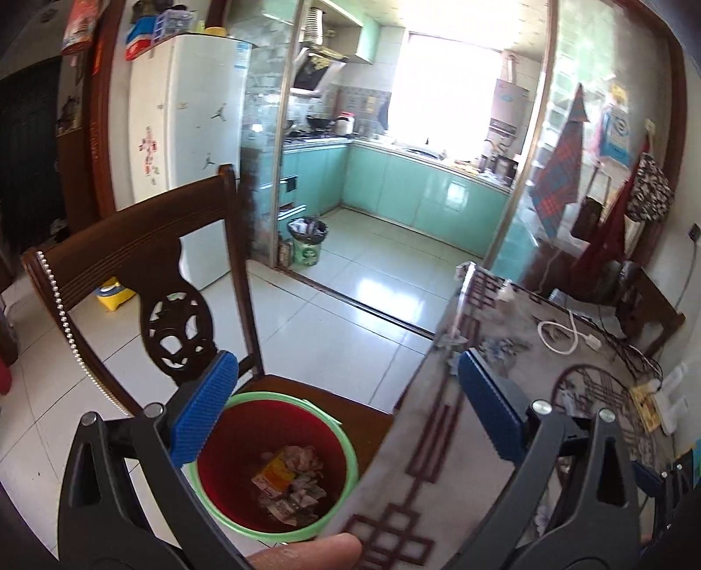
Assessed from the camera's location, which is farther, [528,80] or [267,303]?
[528,80]

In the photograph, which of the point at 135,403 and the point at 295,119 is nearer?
the point at 135,403

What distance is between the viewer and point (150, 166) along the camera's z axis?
104.6 centimetres

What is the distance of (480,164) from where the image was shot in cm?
239.0

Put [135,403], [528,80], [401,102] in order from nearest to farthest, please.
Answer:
[135,403]
[528,80]
[401,102]

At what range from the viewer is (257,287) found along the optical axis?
1629 mm

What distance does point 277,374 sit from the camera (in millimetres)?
1156

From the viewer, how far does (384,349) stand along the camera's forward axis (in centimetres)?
138.6

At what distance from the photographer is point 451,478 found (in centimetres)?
24.3

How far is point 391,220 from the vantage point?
109.07 inches

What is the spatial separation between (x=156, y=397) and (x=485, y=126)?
3.385 m

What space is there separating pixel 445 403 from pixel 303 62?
2505mm

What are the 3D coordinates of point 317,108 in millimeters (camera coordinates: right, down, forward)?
(-353, -1866, 2609)

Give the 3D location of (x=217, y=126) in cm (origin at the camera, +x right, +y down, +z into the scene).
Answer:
(-67.5, -76.1, 110.5)

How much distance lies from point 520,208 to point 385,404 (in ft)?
3.454

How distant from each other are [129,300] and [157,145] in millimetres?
965

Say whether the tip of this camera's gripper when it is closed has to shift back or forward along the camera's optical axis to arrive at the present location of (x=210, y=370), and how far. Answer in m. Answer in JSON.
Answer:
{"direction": "back", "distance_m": 0.043}

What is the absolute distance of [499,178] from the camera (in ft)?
7.479

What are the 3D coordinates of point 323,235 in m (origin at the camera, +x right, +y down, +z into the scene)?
(-0.175, -0.264, 1.786)

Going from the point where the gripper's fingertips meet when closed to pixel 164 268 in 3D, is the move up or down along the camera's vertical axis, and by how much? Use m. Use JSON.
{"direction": "up", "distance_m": 0.046}

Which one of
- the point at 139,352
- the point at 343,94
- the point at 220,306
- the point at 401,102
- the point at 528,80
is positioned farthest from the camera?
the point at 343,94

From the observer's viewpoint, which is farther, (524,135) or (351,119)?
(351,119)

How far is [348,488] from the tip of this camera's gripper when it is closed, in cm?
28.1

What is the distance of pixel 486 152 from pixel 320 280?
2.182 metres

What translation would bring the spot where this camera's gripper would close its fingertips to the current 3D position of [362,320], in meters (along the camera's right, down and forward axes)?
(0.079, 0.225, 1.414)

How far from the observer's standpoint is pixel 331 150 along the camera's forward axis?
7.489 feet

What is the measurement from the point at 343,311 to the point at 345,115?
2.224 m
